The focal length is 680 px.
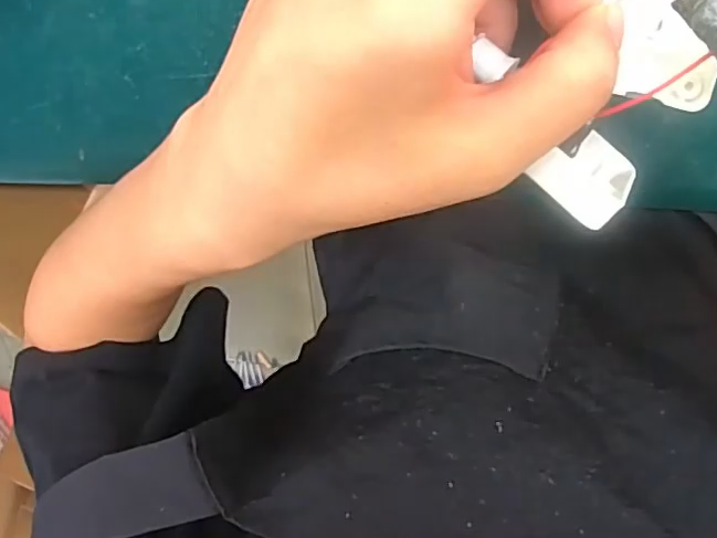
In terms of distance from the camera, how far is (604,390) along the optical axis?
0.865 ft

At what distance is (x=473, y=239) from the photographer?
37.3 cm

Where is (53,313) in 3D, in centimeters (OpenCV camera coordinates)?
(-13.5, 2.0, 27.6)

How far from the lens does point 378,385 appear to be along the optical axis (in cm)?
26.2

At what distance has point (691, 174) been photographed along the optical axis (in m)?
0.26

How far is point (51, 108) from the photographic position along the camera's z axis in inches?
11.37

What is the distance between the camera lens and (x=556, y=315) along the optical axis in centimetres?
30.6

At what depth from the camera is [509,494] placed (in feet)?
0.72

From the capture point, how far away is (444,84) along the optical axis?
0.446ft

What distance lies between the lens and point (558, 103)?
0.476ft

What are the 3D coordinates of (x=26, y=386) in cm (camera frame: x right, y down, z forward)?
(-15.6, 5.5, 28.6)
